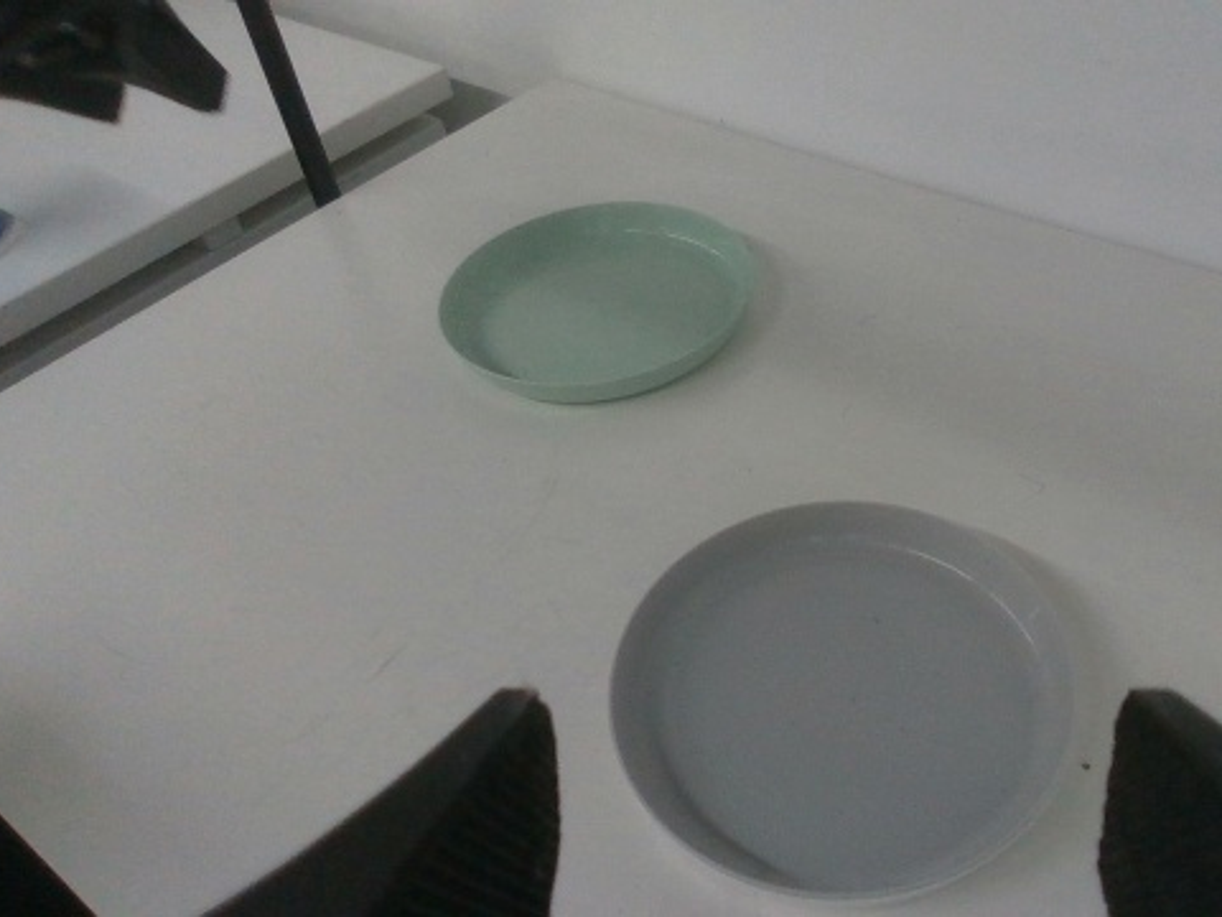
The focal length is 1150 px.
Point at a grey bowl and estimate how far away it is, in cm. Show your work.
Position in the image: (846, 694)
Edges: (627, 627), (1065, 772)
Size in the image = sqrt((1065 - 627)^2 + (772 - 627)^2) = 461 px
True size: about 18.5 cm
Distance from the camera = focal length * true size / size in the image = 1150 * 18.5 / 461 = 46.1 cm
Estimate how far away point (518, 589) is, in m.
0.537
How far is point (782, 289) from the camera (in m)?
0.686
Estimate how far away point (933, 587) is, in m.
0.509
